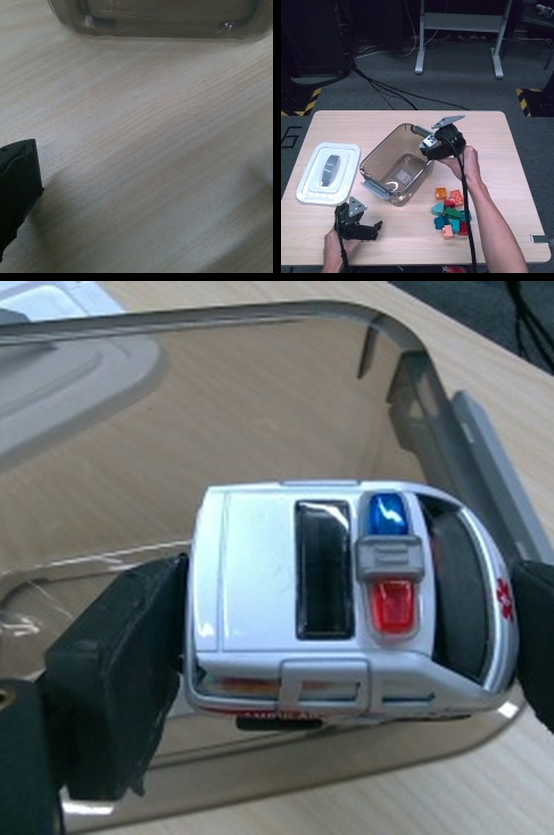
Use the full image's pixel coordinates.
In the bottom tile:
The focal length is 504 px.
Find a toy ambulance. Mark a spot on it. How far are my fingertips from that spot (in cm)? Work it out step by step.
Where the fingertips would meet: pixel (341, 586), depth ~ 11.2 cm
Toy ambulance: pixel (349, 595), depth ~ 8.3 cm
Forward = object depth - fingertip depth = 8.3 - 11.2 = -2.9 cm
Right of the fingertips ~ -0.1 cm
Down from the fingertips ~ 0.0 cm
Total distance = sqrt(forward**2 + right**2 + down**2) = sqrt((-2.9)**2 + (-0.1)**2 + 0.0**2) = 2.9 cm
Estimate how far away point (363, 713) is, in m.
0.08
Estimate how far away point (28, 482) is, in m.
0.30
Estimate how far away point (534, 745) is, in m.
0.23
